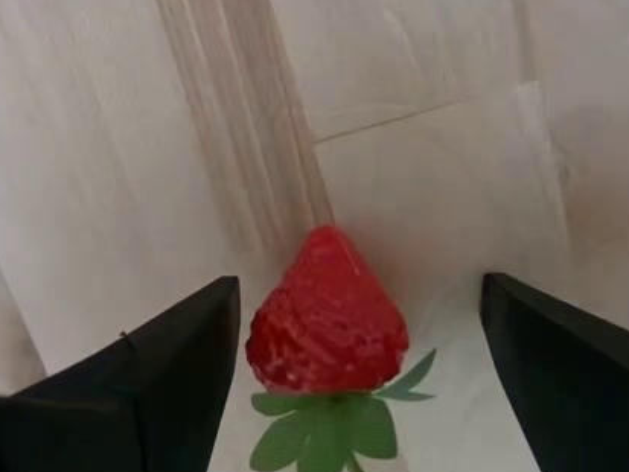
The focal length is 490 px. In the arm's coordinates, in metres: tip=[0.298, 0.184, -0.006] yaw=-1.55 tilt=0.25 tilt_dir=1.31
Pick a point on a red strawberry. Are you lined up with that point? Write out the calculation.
Red strawberry: pixel (329, 337)
Spot straight below the gripper: (360, 294)
Offset right in the picture ≈ -0.002 m
Offset up in the picture ≈ 0.002 m
Picture right, in the arm's axes = (cos(yaw), sin(yaw)) = (cos(-1.55), sin(-1.55)) = (0.021, -1.000)
Picture up, in the arm's axes = (-sin(yaw), cos(yaw)) = (1.000, 0.021)
Move = offset right * picture right + offset up * picture up = -0.002 * (0.021, -1.000) + 0.002 * (1.000, 0.021) = (0.002, 0.002) m
New position = tip + move = (0.298, 0.184) + (0.002, 0.002) = (0.300, 0.186) m
Distance to move = sqrt(0.002^2 + 0.002^2) = 0.003 m
Lined up (within 0.02 m)? 0.003 < 0.02, so yes
